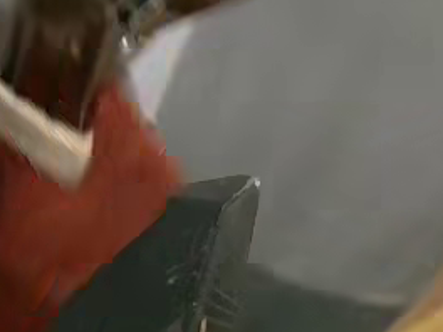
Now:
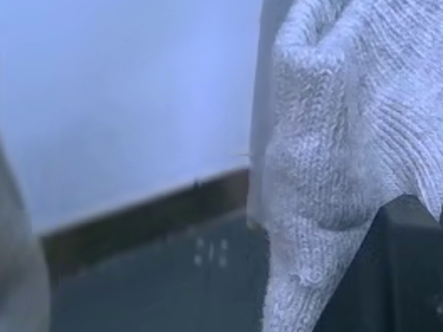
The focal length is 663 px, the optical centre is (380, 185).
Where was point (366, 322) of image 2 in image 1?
on the gripper
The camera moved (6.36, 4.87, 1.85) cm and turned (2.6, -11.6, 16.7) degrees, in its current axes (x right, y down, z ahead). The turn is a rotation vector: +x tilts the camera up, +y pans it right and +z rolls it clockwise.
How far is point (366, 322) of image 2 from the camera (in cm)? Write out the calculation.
Match in image 1: it moves with the camera, so can't triangulate
Depth: about 6.7 cm
